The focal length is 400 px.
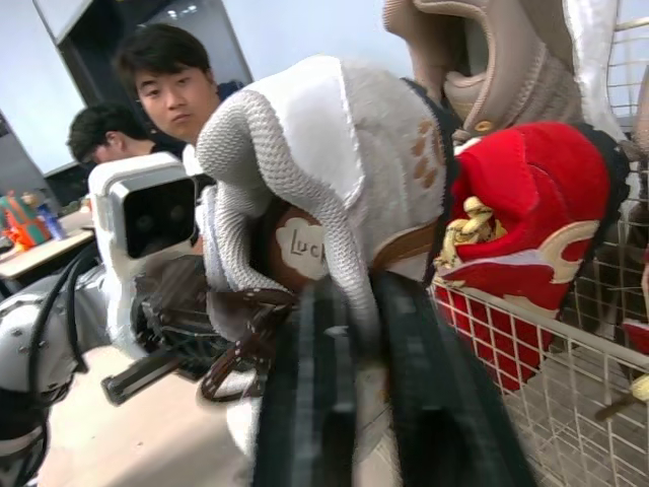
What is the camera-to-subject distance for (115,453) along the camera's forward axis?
1.271ft

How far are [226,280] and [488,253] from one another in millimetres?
113

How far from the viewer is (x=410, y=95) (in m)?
0.093

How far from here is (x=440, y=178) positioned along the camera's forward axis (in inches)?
3.94

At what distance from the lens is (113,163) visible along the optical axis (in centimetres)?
20.5

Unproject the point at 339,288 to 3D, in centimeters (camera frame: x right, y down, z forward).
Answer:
(0.3, 0.8, 7.9)

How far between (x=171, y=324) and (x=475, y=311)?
147 millimetres

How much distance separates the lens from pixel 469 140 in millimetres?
232

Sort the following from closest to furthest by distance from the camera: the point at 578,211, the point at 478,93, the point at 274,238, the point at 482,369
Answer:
the point at 482,369 → the point at 274,238 → the point at 578,211 → the point at 478,93

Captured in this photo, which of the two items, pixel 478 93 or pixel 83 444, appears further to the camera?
pixel 83 444

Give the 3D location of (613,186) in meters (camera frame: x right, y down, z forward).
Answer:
(0.116, -0.024, 0.155)

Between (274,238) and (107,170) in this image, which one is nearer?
(274,238)

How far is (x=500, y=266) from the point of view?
0.542 feet

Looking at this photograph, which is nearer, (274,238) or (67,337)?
(274,238)

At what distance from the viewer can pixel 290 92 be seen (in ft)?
0.268

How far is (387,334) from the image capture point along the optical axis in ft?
0.240

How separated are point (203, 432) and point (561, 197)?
1.170ft

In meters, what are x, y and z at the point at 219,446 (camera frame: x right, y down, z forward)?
(-0.091, 0.176, 0.346)

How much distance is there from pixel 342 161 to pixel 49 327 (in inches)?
10.22

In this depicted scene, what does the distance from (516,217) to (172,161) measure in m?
0.172

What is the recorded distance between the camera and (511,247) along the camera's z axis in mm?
160

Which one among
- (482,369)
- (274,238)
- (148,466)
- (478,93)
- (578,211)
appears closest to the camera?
(482,369)

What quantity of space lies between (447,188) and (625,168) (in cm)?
10.5
